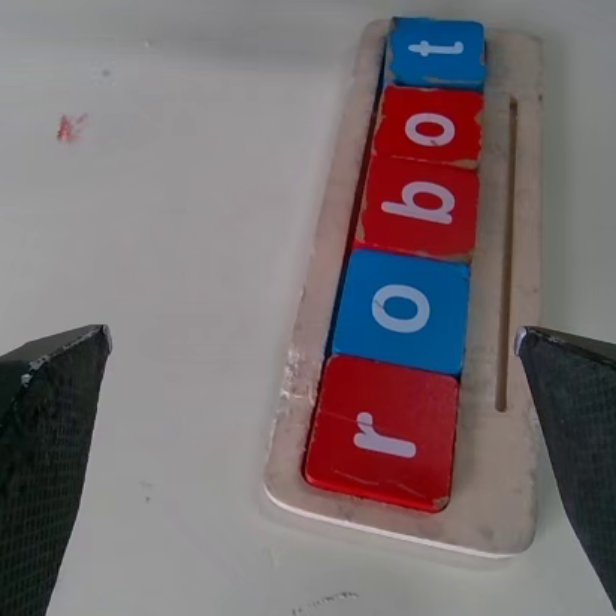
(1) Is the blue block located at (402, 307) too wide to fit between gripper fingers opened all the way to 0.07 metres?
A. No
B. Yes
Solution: A
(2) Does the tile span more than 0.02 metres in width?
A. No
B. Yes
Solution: B
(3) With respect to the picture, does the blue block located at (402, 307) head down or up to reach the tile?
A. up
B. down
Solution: B
